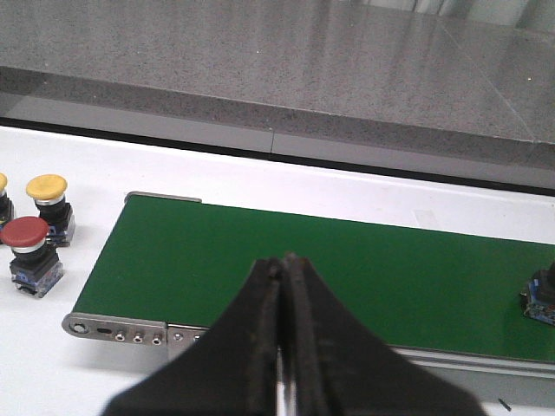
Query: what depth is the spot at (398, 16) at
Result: 1036 millimetres
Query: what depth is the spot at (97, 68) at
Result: 608 millimetres
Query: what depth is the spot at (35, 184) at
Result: 436 millimetres
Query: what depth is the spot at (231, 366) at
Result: 68 millimetres
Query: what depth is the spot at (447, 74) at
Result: 775 millimetres
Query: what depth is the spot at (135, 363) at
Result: 382 millimetres
